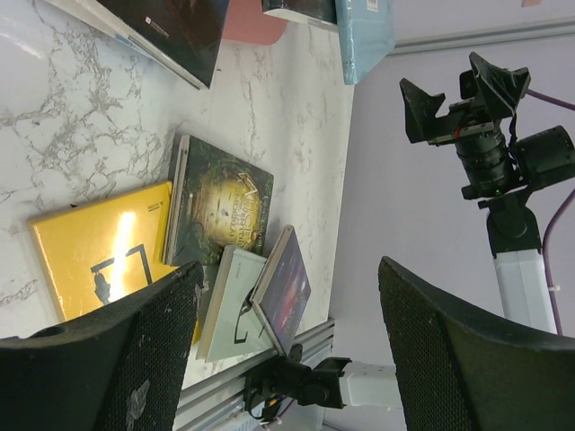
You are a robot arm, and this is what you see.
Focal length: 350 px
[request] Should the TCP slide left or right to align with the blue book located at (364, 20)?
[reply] right
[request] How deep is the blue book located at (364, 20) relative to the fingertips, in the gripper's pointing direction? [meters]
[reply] roughly 0.237 m
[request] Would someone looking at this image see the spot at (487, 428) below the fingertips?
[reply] yes
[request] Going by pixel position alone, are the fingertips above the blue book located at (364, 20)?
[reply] no
